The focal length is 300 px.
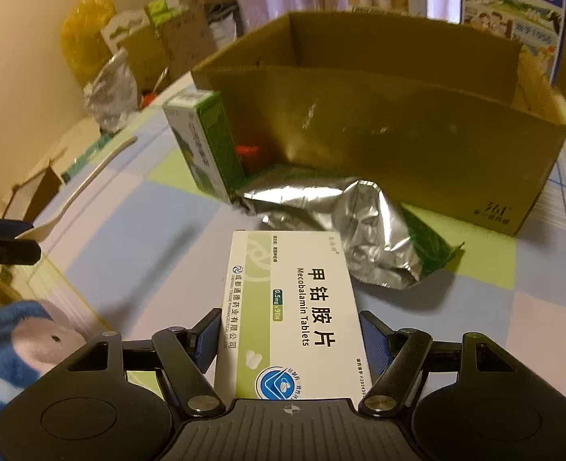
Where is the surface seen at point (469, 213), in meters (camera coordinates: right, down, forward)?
(0.167, -0.017, 0.234)

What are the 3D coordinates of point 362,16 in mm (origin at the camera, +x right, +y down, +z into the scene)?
(101, -282, 314)

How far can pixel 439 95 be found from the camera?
0.170 meters

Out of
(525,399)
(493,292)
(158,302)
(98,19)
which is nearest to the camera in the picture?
(525,399)

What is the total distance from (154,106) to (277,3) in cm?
129.4

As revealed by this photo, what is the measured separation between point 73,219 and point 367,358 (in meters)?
0.423

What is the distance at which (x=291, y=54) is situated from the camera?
0.397 meters

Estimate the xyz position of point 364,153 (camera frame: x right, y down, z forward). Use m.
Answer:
(0.070, -0.067, 0.247)

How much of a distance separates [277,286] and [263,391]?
0.049m

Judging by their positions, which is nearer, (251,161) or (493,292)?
(493,292)

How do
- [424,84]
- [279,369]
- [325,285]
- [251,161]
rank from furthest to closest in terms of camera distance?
1. [251,161]
2. [424,84]
3. [325,285]
4. [279,369]

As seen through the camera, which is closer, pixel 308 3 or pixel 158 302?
pixel 158 302

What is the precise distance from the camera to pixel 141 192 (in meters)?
0.358

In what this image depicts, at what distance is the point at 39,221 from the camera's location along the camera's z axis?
0.380 meters

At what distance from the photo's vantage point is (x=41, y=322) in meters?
0.163

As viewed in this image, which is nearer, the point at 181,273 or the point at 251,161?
the point at 181,273

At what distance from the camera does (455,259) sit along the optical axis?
0.735ft

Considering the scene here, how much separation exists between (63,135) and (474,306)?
6.246ft

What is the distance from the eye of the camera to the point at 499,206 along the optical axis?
0.685 feet

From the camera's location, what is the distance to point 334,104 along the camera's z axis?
22.3cm

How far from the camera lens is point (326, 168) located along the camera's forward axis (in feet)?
0.942

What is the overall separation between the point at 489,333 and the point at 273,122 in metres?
0.259

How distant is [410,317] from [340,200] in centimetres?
10.3
